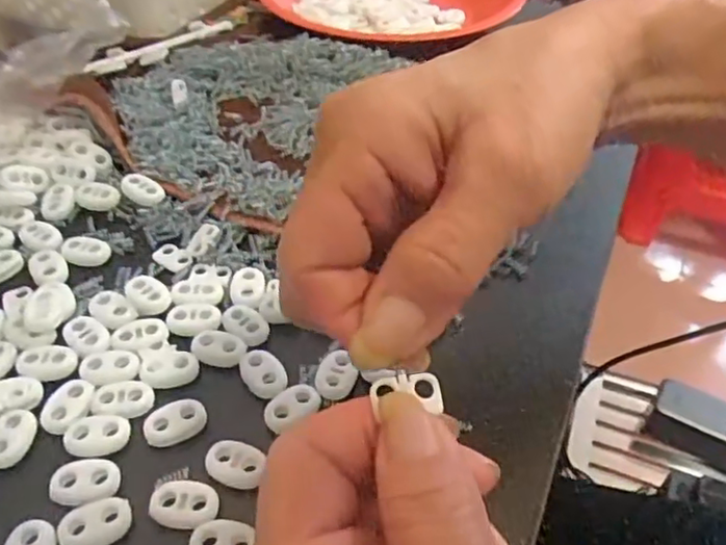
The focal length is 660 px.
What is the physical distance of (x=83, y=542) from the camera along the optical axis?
0.210 metres

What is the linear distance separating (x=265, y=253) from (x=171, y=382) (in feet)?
0.265

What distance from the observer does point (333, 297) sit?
174mm

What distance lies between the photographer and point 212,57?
0.441 metres

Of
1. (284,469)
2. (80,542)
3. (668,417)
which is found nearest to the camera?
(284,469)

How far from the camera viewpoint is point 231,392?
0.846 feet

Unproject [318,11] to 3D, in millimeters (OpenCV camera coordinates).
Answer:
(-33, -192, 483)

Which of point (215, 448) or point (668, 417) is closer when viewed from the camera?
point (215, 448)

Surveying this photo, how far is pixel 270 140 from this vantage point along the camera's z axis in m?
0.382

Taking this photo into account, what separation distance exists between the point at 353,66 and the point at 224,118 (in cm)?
8.9

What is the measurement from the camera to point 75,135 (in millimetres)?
360

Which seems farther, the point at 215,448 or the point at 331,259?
the point at 215,448

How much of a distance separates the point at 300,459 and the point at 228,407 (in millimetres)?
107

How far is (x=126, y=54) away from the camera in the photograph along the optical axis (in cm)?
43.9

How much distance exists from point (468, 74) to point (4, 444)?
20.1cm

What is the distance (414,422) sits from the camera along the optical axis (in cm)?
16.2

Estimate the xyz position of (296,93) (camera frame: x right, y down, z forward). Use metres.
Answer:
(-0.042, -0.113, 0.413)

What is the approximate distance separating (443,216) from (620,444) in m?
0.690

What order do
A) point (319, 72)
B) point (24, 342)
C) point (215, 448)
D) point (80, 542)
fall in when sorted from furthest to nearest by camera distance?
point (319, 72), point (24, 342), point (215, 448), point (80, 542)

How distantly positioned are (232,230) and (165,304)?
55mm

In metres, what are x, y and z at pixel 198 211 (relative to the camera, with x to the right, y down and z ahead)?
(-0.083, -0.031, 0.330)

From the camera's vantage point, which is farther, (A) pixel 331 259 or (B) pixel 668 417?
(B) pixel 668 417

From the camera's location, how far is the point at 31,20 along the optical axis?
61.1cm
